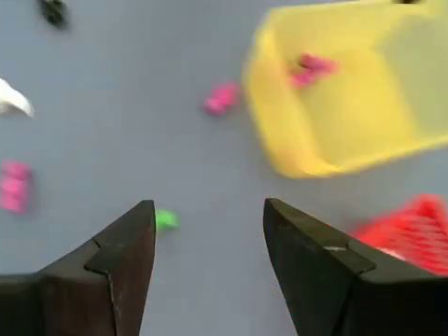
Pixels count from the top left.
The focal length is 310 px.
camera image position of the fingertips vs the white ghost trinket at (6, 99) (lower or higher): lower
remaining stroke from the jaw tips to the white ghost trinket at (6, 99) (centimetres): 13
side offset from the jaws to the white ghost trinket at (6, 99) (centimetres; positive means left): 14
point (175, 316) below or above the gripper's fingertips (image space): below
